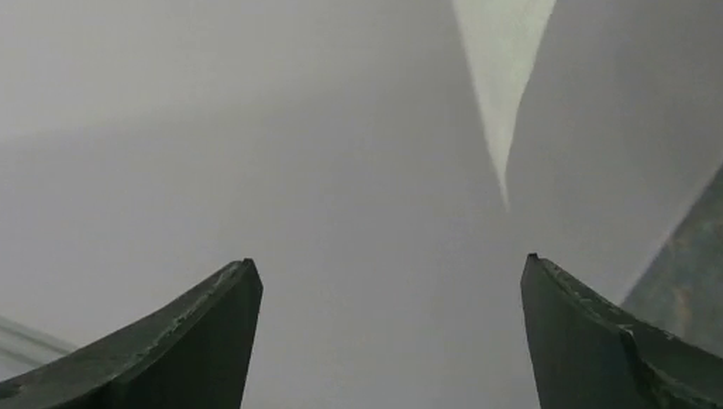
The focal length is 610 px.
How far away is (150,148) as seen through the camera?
1.973ft

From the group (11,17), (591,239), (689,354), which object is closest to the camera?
(689,354)

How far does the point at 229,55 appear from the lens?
0.57 meters

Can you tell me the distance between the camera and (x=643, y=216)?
0.64 m

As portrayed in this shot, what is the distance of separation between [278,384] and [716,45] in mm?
592

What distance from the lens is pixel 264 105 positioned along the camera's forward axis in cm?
59.1

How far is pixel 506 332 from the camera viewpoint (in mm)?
692

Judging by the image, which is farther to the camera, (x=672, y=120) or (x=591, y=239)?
(x=591, y=239)

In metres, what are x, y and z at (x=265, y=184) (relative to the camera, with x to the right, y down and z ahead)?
(-0.095, -0.021, 0.620)

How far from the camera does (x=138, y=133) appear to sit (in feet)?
1.95

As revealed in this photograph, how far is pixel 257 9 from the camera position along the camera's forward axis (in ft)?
1.83

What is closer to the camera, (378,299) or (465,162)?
(465,162)

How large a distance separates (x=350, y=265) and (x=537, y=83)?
0.887 feet

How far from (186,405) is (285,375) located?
0.63 meters

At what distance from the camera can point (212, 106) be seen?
23.18 inches

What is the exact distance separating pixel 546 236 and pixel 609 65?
18.9cm

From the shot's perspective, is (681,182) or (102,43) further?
(681,182)

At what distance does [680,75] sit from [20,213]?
675 millimetres

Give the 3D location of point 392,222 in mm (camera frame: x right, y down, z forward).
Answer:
(33, 18, 640)

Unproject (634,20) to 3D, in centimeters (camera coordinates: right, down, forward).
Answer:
(26.7, -18.0, 57.4)

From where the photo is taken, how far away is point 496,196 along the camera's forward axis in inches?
24.97

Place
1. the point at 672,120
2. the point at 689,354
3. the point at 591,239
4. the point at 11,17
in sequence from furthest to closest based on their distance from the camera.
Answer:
1. the point at 591,239
2. the point at 672,120
3. the point at 11,17
4. the point at 689,354

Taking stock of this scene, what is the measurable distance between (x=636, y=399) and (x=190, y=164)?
0.57 metres
